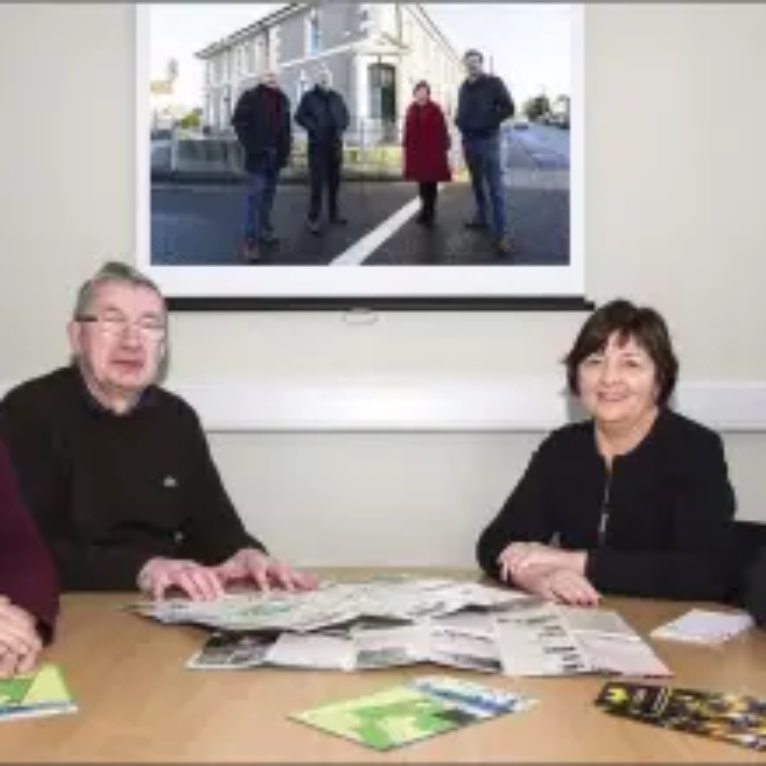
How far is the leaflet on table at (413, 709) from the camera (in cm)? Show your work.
Edge pixels: (292, 718), (532, 701)
Real size ≈ 26.0 cm
Size in pixels = √((532 - 292)² + (718 - 701)²) = 241 px
Focal length ≈ 1140 px
Distance from the camera = focal length · real size / size in pixels = 1140 · 26.0 / 241 = 123.0 cm
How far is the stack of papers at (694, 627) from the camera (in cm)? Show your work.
Edge pixels: (650, 635), (752, 620)
Real size ≈ 16.1 cm
Size in pixels = √((752 - 650)² + (635 - 620)²) = 103 px
Distance from the camera = focal length · real size / size in pixels = 1140 · 16.1 / 103 = 178.2 cm
